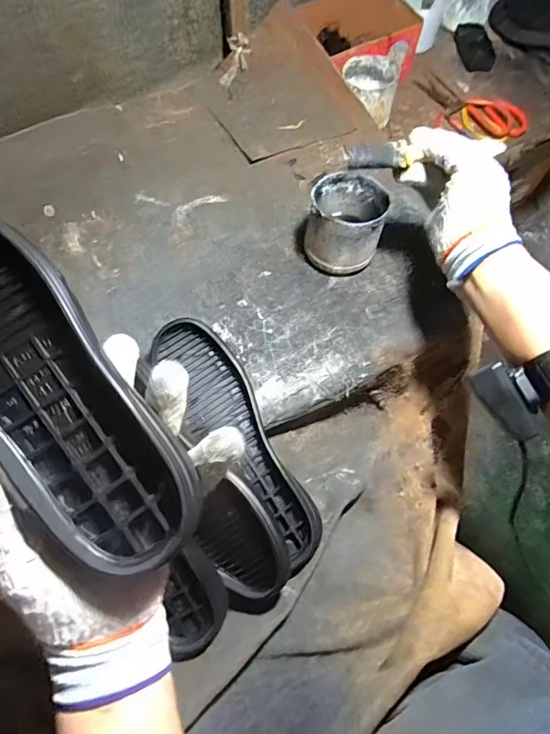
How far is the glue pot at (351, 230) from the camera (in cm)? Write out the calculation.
Edges: (346, 171), (346, 276)
Actual size parallel to the image plane ~ 12.8 cm
Size in the image = 276 - 171 = 105 px
Focal length ~ 450 px
Depth = focal length * actual size / size in the image = 450 * 12.8 / 105 = 54.9 cm
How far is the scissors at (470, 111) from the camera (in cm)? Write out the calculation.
Edges: (413, 81), (528, 124)
Actual size parallel to the image plane ~ 21.0 cm
Size in the image = sqrt((528 - 413)**2 + (124 - 81)**2) = 123 px
Depth = focal length * actual size / size in the image = 450 * 21.0 / 123 = 76.8 cm
